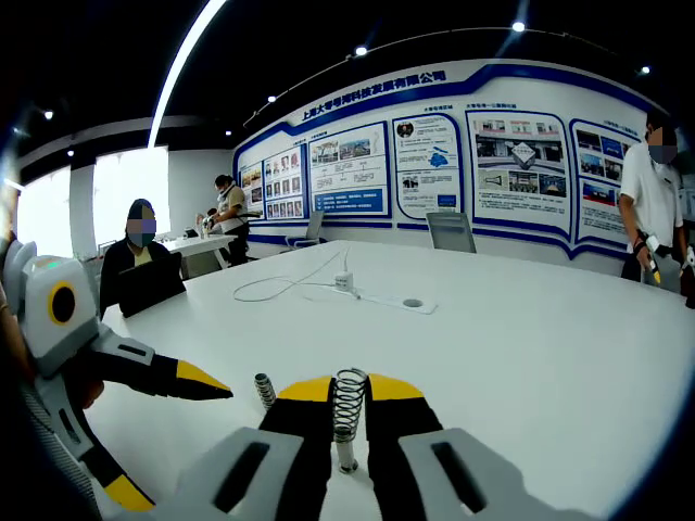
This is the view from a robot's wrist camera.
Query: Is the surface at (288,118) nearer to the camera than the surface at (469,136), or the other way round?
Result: Depth-wise, of the surface at (469,136) and the surface at (288,118), the nearer is the surface at (469,136).
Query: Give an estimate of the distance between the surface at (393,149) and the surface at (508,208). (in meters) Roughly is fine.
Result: The distance of the surface at (393,149) from the surface at (508,208) is about 1.3m.
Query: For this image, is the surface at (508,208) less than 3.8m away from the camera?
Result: yes
